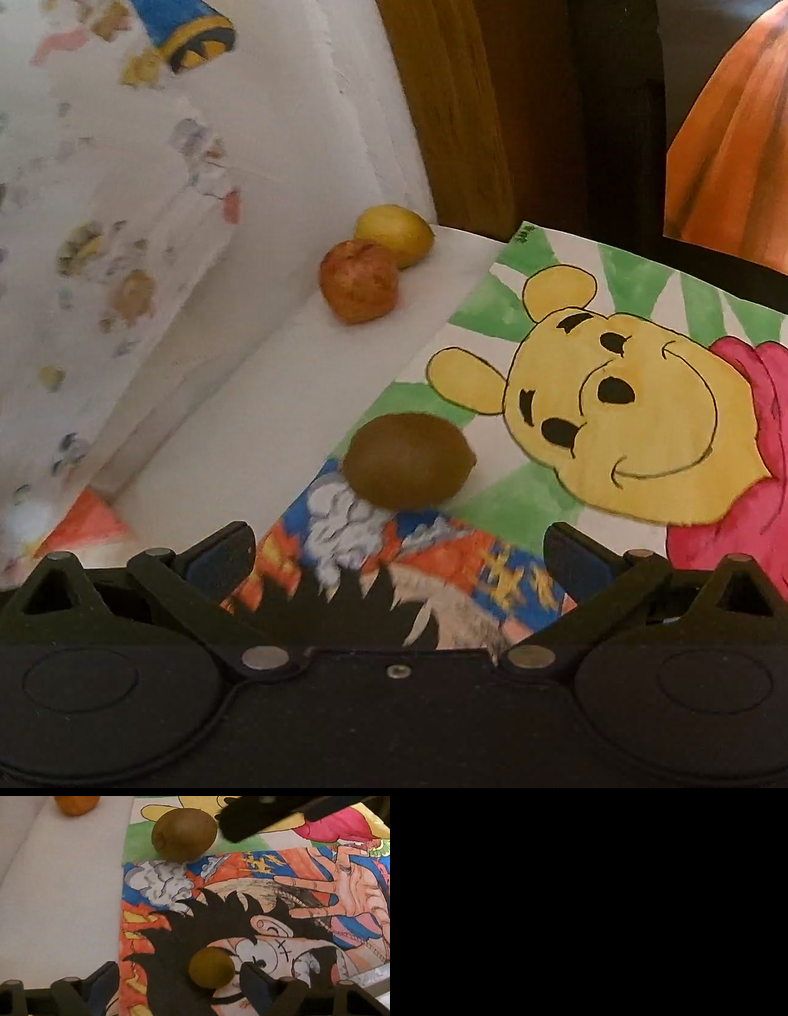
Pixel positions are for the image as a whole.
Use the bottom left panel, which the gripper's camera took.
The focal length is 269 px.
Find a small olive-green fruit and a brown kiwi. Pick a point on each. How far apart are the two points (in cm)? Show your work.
Small olive-green fruit: pixel (211, 967), depth: about 16.3 cm
Brown kiwi: pixel (184, 834), depth: about 22.4 cm
Difference in the image plane: about 9.8 cm
Depth difference = 22.4 - 16.3 = 6.1 cm
Straight-line distance = sqrt(difference in the image plane^2 + depth difference^2) = sqrt(9.8^2 + 6.1^2) = 11.5 cm
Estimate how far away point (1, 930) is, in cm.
20.1
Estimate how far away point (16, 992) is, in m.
0.077
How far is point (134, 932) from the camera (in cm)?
20.1
